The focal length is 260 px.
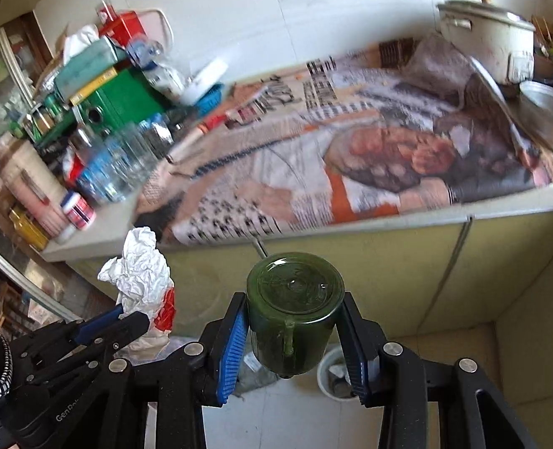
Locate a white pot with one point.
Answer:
(489,40)

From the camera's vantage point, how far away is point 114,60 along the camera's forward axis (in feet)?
1.524

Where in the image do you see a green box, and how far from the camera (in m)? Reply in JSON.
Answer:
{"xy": [121, 95], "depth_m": 0.490}

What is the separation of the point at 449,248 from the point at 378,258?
0.127 meters

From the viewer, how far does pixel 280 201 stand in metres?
0.319

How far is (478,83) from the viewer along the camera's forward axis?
12.04 inches

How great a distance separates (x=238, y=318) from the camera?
0.096 meters

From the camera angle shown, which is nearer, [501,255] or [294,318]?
[294,318]

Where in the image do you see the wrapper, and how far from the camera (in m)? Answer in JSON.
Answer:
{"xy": [142, 278], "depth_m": 0.186}

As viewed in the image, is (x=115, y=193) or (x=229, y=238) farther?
(x=115, y=193)

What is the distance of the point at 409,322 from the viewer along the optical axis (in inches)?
24.61

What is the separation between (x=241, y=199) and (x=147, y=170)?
0.267 m

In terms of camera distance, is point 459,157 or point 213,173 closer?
point 459,157

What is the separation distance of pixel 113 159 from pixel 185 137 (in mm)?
163

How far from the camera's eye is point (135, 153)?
1.502ft

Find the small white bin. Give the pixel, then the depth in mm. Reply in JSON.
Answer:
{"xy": [335, 372], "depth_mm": 679}

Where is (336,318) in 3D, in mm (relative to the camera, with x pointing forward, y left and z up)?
(104, -26, -40)

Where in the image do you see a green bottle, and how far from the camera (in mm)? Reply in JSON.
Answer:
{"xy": [293, 312], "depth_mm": 100}

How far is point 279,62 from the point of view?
2.090 ft

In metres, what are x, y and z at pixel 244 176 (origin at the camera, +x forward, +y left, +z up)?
(0.381, 0.048, 0.072)

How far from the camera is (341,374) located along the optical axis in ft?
2.200

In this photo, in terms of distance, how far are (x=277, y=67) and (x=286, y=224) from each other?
0.566 metres

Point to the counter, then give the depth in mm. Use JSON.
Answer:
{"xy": [506, 207], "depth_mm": 247}
